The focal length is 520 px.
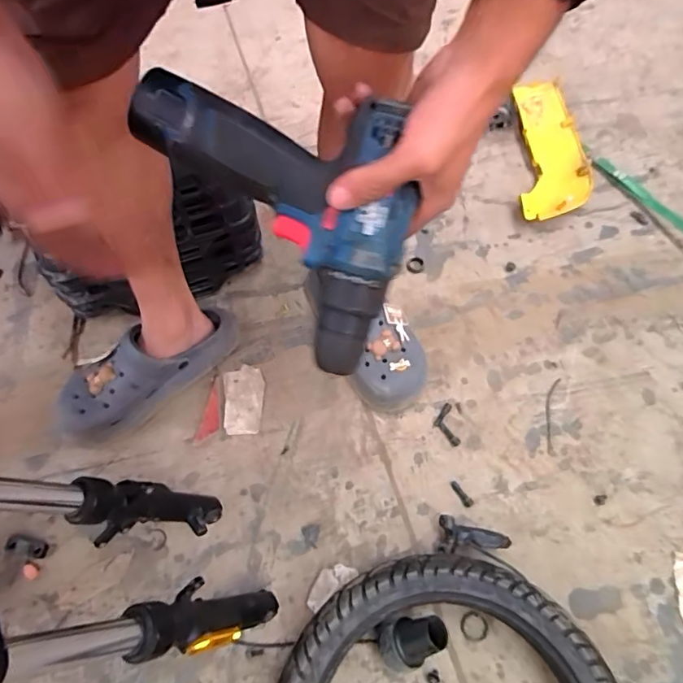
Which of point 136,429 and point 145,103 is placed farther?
point 136,429

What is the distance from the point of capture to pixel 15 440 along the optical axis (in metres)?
0.737

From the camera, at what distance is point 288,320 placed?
2.708 ft

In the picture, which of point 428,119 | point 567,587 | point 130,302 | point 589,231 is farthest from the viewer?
point 589,231

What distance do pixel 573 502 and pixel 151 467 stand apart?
1.842 feet

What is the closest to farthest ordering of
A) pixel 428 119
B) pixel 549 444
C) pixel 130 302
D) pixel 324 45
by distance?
pixel 428 119 → pixel 324 45 → pixel 549 444 → pixel 130 302

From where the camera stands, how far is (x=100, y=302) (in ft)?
2.552

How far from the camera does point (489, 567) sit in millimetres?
589

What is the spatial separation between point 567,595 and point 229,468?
44.9 centimetres

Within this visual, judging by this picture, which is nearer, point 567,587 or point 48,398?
point 567,587

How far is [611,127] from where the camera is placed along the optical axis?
993 mm

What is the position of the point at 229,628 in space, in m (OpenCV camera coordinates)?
(-0.107, 0.275, 0.501)

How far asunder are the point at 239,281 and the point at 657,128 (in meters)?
0.846

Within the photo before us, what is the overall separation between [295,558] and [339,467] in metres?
0.127

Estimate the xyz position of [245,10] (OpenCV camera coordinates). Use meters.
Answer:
(-0.219, -0.761, 1.199)

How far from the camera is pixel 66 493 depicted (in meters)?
0.483

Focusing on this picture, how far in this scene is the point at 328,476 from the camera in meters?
0.698

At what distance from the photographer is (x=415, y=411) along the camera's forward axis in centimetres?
74.5

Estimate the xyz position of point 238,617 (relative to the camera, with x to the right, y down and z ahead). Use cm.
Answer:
(-10.3, 27.6, 52.1)

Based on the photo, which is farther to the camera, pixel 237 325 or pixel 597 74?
pixel 597 74

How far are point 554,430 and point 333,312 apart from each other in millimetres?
496

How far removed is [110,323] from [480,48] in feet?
2.339

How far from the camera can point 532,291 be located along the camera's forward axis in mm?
839
